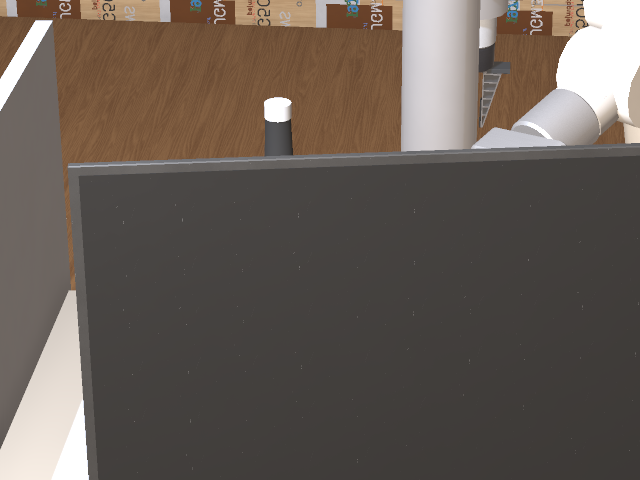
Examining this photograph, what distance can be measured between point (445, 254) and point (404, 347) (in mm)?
100

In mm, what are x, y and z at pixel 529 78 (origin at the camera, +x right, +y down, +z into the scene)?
(466, -359, 4908)

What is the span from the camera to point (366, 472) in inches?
80.96

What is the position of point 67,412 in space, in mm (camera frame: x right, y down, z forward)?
(-278, 190, 2430)

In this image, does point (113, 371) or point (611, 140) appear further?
point (611, 140)

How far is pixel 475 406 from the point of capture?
6.668 feet

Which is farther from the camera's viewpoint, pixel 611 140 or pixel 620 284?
pixel 611 140

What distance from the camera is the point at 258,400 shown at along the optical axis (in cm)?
201.5

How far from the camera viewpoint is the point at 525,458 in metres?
2.061

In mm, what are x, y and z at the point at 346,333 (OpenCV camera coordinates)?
(24, 84, 1990)

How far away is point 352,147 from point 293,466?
2564 mm

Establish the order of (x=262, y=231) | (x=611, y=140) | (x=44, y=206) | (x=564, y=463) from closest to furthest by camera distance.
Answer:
(x=262, y=231) → (x=564, y=463) → (x=44, y=206) → (x=611, y=140)

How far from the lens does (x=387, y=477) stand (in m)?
2.060

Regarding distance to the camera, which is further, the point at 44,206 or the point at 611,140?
the point at 611,140

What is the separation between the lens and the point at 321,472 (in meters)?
2.053

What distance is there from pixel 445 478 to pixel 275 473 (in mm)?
160

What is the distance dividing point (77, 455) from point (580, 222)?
674 mm

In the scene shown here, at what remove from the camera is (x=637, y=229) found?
6.436ft

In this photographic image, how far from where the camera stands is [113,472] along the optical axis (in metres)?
2.039

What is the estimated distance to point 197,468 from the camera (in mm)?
2043

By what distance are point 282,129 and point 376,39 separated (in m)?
2.726

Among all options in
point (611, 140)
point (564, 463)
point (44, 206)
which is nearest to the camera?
point (564, 463)

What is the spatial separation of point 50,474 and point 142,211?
0.494 metres
